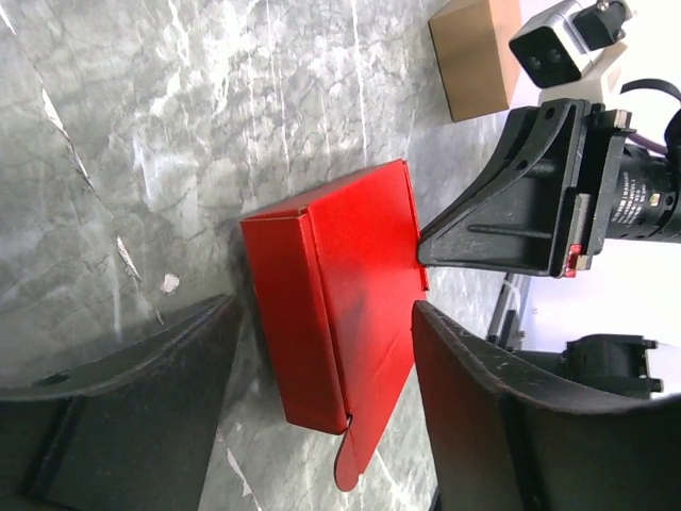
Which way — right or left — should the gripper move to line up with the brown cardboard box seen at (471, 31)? right
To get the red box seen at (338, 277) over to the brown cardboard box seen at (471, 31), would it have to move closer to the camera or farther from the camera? farther
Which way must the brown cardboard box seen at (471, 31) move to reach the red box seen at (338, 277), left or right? left
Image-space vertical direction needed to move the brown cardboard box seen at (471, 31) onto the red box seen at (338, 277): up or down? down
